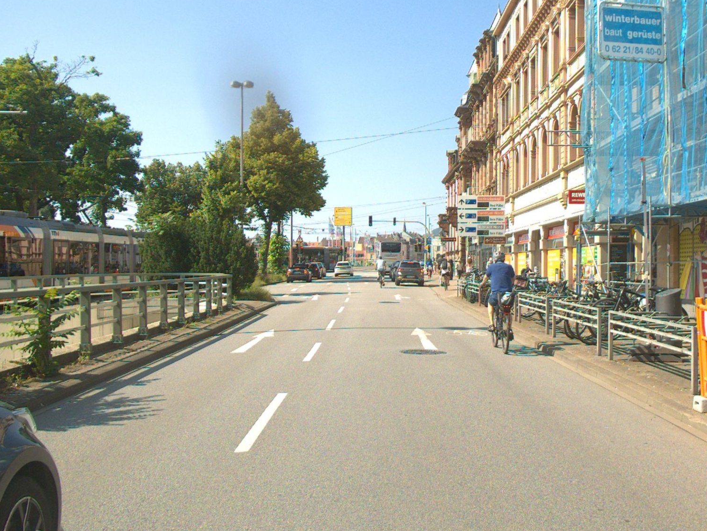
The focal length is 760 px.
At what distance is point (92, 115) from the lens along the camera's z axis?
5452 centimetres

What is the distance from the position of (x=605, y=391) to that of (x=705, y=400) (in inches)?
67.4

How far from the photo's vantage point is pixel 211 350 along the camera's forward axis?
15072 millimetres

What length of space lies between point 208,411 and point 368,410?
70.0 inches

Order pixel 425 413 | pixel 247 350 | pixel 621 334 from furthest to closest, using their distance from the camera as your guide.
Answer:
pixel 247 350 → pixel 621 334 → pixel 425 413

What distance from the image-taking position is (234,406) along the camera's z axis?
29.0ft

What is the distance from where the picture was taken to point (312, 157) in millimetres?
56893

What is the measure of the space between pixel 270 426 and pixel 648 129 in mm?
12688

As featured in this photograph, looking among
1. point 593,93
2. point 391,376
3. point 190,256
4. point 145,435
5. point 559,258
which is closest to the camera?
point 145,435

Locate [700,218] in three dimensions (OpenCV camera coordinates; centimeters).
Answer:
(889, -114, 1903)

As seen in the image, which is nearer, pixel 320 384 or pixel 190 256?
pixel 320 384

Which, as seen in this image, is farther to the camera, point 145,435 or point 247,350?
point 247,350

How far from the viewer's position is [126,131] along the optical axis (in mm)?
63194

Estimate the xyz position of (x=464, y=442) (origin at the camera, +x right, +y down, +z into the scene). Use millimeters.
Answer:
(980, 1489, 6690)

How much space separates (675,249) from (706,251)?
1.59 m

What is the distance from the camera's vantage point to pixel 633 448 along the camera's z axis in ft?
21.4

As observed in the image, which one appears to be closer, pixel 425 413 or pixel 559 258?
pixel 425 413

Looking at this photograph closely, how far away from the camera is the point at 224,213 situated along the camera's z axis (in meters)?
36.7

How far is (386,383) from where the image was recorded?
32.9 feet

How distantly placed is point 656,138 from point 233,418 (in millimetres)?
12297

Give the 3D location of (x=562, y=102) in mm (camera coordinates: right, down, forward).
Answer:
(8875, -6587, 31831)

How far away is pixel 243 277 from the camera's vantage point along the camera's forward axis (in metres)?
30.5

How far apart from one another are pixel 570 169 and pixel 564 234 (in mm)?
2663
